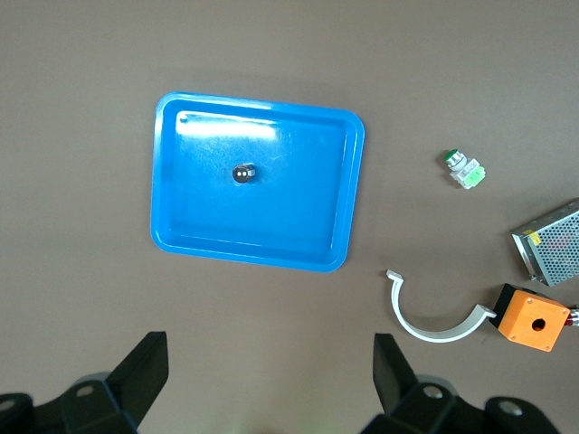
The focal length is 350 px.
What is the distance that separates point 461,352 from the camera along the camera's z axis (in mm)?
635

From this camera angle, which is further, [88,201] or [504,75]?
[88,201]

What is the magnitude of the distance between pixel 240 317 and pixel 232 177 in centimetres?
25.6

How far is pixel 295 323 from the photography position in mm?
641

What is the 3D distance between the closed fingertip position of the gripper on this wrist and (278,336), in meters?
0.507

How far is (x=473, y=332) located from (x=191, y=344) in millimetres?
519

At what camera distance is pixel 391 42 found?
54.5cm

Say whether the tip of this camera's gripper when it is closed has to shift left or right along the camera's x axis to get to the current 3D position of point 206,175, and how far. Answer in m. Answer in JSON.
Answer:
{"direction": "left", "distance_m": 0.136}

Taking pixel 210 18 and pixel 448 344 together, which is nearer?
pixel 210 18

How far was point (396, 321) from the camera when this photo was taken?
0.631 metres

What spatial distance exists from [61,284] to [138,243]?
0.176m

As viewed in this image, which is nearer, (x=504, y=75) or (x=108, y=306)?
(x=504, y=75)

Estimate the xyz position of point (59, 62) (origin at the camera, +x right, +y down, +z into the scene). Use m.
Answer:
(-0.386, -0.262, 0.575)

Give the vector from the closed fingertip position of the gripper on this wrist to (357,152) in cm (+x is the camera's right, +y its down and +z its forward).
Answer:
(11.4, -17.1, 39.0)

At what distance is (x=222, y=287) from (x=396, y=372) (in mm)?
545

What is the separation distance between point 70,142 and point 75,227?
150mm

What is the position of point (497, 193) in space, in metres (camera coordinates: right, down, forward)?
(0.342, -0.045, 0.581)

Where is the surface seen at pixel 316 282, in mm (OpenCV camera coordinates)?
(42, 110, 624)

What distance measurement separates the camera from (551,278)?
1.863 ft

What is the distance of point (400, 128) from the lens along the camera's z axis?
1.868 feet

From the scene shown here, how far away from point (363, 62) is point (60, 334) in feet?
2.422

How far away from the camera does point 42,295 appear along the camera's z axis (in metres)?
0.655

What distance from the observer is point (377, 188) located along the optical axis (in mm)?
589

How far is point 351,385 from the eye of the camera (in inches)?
25.94

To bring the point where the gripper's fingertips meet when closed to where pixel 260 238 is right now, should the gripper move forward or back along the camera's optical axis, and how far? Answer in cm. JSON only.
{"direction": "forward", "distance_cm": 45.0}
